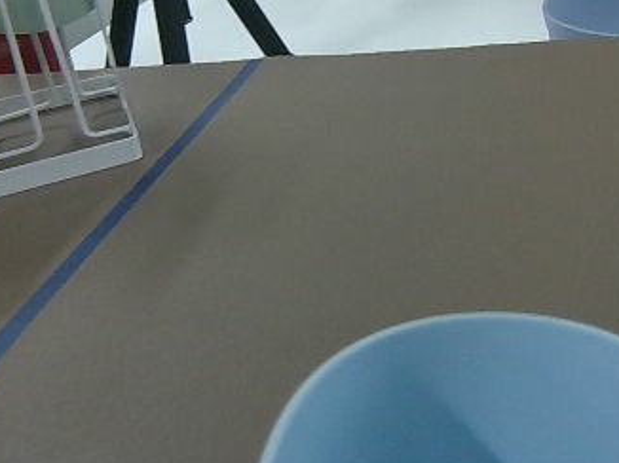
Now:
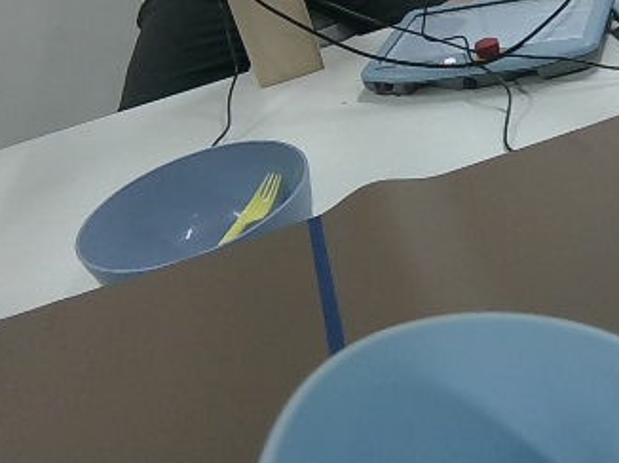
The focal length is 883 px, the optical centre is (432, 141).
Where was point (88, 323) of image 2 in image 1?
[594, 60]
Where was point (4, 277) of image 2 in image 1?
hidden
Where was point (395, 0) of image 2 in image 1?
out of view
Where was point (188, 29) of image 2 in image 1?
out of view
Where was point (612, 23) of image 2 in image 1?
out of view
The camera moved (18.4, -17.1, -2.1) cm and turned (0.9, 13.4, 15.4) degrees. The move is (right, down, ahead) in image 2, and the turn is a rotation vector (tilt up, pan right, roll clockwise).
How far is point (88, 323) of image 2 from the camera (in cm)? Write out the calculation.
Match in image 1: (594, 60)
Lens distortion: small
Without the rotation = (594, 60) rotated by (-0.9, -13.4, -15.4) degrees = (363, 63)
Parallax in x = 363 - 88 = 275 px
Pixels from centre = 363 - 432 = -69 px
Depth = (focal length * move right - pixels from centre * move ahead) / parallax = (883 * 18.4 - (-69) * (-2.1)) / 275 = (16247.2 - 144.9) / 275 = 16102.3 / 275 = 58.6 cm
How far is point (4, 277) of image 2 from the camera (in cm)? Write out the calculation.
Match in image 1: hidden, so can't triangulate
Depth ≈ 90.3 cm
